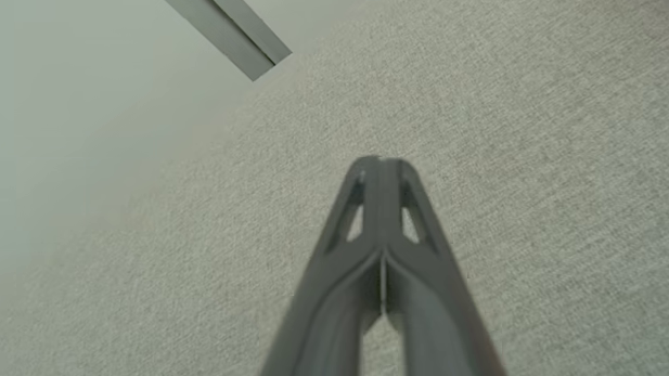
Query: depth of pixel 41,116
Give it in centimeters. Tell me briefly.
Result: From the lens, pixel 41,116 is about 76.1 cm away.
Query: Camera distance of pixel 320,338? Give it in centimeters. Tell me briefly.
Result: The range from the camera to pixel 320,338 is 6.9 cm.
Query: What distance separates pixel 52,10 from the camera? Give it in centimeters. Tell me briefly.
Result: From where the picture was taken, pixel 52,10 is about 67.6 cm away.
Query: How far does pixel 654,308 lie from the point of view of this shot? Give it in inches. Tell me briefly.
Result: The estimated depth of pixel 654,308 from the camera is 6.0 in.
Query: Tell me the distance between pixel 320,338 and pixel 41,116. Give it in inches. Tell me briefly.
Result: The direct distance between pixel 320,338 and pixel 41,116 works out to 32.0 in.
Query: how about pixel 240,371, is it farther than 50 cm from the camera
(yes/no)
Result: no
